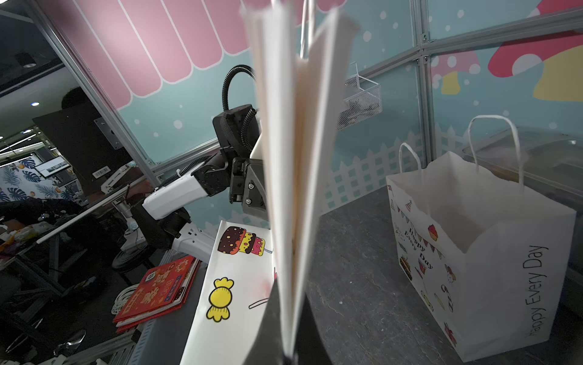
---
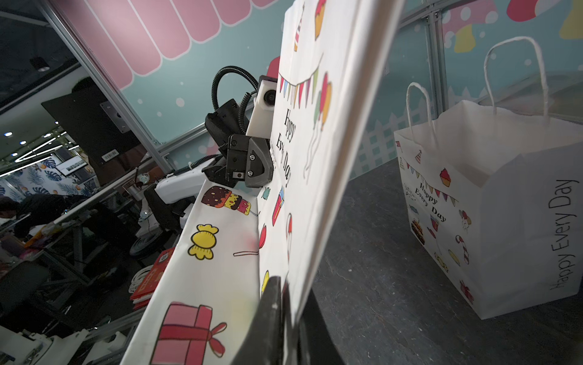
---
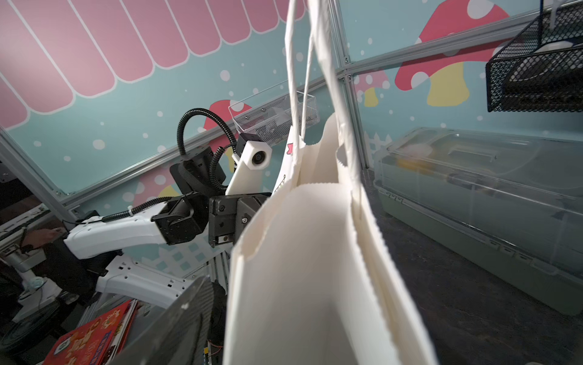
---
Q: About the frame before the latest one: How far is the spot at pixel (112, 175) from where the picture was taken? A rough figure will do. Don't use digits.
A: seventy-six centimetres
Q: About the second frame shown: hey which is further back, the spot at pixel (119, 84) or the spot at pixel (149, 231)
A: the spot at pixel (149, 231)
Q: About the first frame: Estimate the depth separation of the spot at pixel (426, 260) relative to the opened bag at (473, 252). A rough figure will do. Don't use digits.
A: eleven centimetres
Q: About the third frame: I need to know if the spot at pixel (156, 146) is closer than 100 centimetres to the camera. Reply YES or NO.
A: YES
